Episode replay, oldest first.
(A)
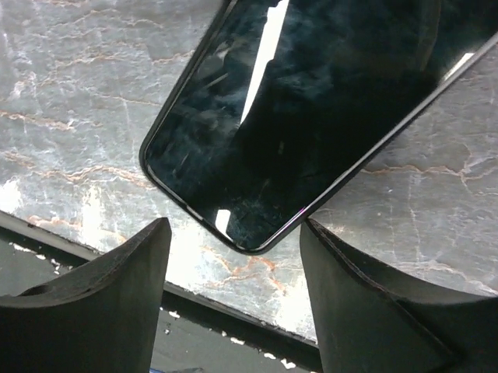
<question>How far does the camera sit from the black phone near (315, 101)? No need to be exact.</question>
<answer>12 cm</answer>
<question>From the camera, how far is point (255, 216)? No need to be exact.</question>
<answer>15 cm</answer>
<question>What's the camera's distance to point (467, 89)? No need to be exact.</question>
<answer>12 cm</answer>
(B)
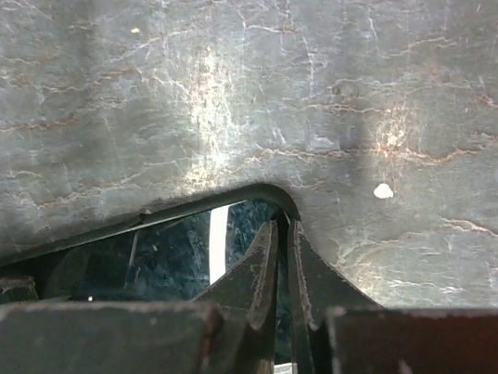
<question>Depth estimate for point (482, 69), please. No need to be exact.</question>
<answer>13 cm</answer>
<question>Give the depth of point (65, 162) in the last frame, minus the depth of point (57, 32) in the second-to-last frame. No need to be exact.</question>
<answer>3 cm</answer>
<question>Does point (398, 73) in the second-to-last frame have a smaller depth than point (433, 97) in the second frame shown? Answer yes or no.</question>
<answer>yes</answer>
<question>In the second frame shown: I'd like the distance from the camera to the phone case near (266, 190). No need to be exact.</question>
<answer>16 cm</answer>
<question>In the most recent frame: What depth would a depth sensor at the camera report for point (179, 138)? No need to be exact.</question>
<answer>16 cm</answer>
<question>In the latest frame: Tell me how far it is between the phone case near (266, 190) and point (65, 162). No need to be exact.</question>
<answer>9 cm</answer>
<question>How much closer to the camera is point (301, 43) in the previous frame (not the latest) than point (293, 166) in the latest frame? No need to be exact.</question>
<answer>4 cm</answer>
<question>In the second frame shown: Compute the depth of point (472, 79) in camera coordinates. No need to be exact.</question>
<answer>13 cm</answer>
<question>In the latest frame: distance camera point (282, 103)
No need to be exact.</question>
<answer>15 cm</answer>
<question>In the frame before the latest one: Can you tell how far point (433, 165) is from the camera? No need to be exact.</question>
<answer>13 cm</answer>
